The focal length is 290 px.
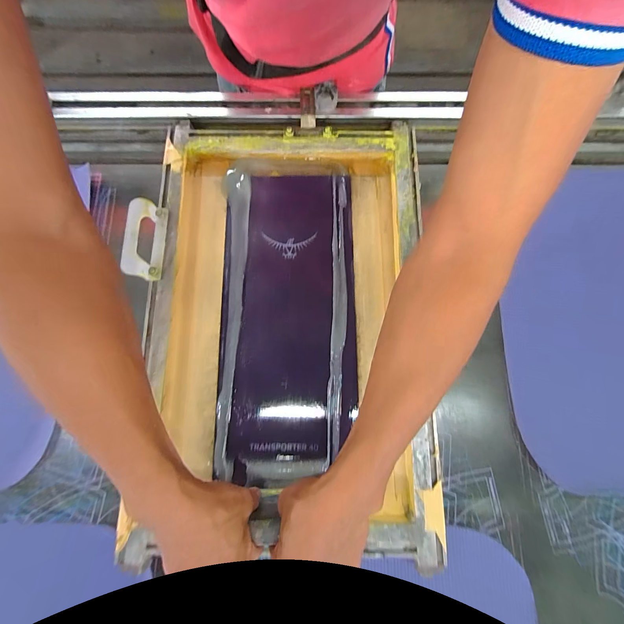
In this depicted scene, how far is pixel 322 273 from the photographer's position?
0.475 meters

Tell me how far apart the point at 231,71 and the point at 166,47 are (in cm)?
131.1

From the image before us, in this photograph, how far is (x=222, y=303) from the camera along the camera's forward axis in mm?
464

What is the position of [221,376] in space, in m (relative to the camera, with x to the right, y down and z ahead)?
(-0.138, 0.098, 0.441)

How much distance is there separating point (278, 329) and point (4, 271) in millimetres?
317

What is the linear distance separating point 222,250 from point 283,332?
17.2cm

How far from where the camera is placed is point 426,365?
234 millimetres

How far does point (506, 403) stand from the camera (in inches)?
17.12

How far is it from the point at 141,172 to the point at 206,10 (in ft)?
0.844

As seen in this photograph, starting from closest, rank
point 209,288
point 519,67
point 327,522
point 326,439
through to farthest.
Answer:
point 519,67 < point 327,522 < point 326,439 < point 209,288

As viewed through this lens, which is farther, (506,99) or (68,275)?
(68,275)

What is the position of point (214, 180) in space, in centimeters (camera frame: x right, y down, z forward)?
(-17.1, -23.1, 50.9)

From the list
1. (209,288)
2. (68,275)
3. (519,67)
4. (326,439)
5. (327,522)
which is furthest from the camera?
(209,288)

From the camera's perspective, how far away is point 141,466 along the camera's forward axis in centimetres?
22.9

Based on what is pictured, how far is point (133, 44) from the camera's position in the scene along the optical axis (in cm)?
128.7

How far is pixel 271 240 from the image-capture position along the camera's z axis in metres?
0.485

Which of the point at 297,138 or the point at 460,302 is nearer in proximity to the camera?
the point at 460,302

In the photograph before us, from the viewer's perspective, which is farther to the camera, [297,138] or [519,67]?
[297,138]

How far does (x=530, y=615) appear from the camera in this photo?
0.370 metres

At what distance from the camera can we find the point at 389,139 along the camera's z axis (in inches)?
19.31

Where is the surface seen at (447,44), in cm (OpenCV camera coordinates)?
(66.9, -131.5, 142.8)

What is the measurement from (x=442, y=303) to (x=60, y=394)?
0.934 feet

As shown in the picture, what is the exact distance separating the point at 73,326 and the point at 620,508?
67.8cm
